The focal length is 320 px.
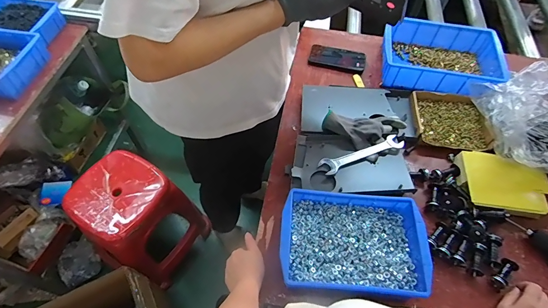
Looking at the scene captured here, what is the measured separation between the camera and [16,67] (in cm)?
90.1

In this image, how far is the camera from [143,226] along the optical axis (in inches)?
40.17

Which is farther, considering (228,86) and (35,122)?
(35,122)

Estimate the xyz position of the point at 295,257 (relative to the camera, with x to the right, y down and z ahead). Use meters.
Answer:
(0.038, 0.185, 0.572)

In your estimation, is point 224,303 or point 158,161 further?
point 158,161

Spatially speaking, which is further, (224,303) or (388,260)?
(388,260)

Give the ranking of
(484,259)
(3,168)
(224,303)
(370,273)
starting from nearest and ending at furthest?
1. (224,303)
2. (370,273)
3. (484,259)
4. (3,168)

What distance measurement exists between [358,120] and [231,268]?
1.406 feet

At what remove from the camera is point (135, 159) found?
3.641 feet

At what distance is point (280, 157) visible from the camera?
735 mm

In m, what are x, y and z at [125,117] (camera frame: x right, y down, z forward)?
(-0.684, -0.167, 1.470)

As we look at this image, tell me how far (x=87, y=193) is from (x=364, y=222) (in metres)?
0.883

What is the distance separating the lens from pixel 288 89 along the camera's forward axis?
2.794ft

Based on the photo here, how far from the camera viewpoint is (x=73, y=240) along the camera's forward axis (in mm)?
1278

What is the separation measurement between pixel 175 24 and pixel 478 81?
738 mm

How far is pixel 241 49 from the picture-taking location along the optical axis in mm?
629

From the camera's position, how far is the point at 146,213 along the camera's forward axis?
101.0 cm

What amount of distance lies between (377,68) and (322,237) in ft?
1.871

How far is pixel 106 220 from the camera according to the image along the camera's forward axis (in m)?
0.995

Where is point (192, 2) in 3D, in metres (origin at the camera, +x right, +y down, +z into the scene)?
(-0.107, -0.199, 0.421)

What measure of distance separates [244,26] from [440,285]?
1.902 feet

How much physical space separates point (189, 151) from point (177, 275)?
21.47 inches

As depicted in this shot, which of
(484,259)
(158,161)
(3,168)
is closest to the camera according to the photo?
(484,259)
